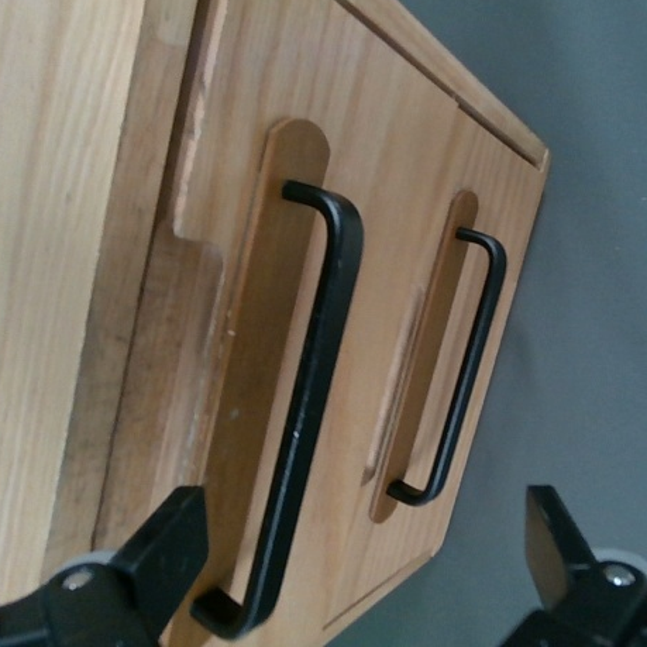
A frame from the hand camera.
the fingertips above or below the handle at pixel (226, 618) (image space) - above
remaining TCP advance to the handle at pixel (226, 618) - 3.9 centimetres
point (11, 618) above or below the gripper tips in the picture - below
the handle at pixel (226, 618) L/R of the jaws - left
